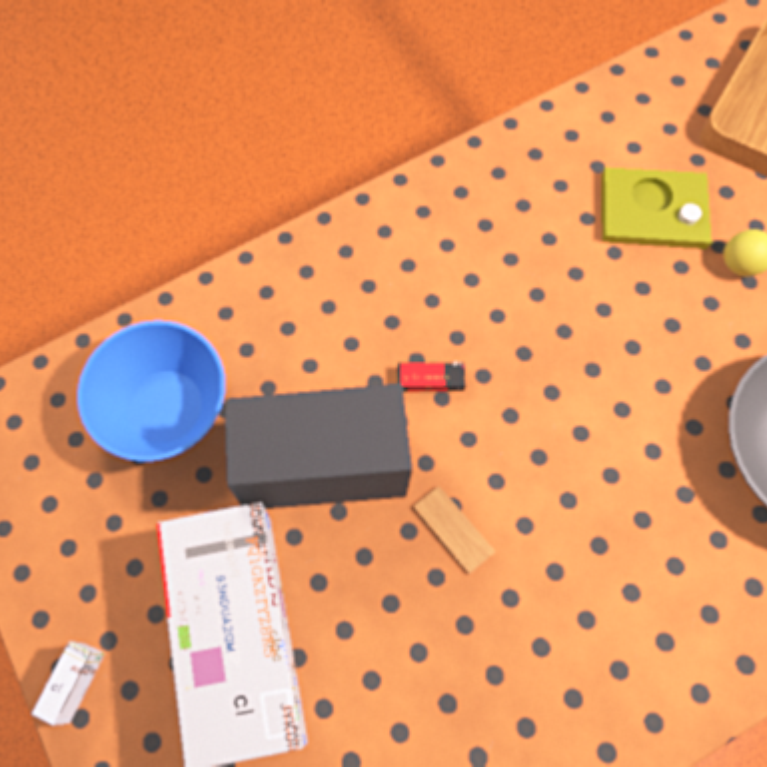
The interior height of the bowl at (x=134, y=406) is 4.5 centimetres.
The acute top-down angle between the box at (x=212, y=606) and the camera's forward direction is 16°.
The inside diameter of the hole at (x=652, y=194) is 3.6 centimetres.
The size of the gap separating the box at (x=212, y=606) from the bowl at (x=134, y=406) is 5.4 centimetres.
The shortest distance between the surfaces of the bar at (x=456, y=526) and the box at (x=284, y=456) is 0.9 centimetres.
